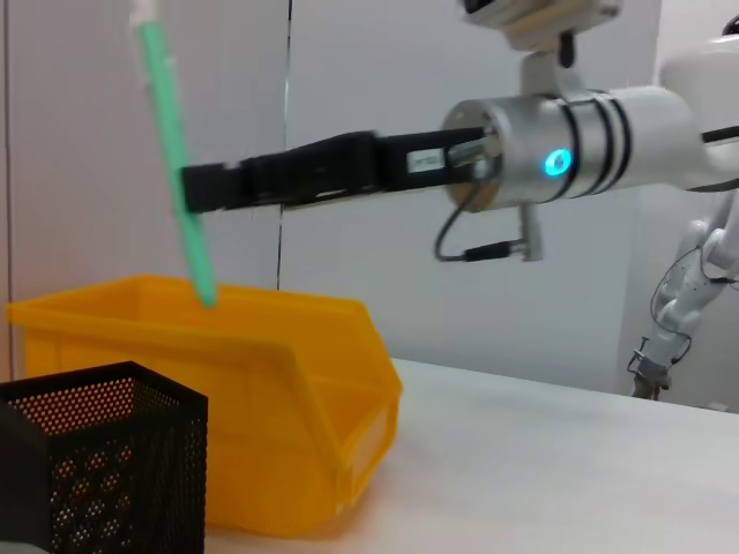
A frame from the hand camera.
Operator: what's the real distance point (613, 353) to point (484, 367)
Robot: 0.143 metres.
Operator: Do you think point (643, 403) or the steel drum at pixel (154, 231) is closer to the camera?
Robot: Not in frame.
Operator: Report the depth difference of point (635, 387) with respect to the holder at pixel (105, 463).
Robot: 1.652 metres.
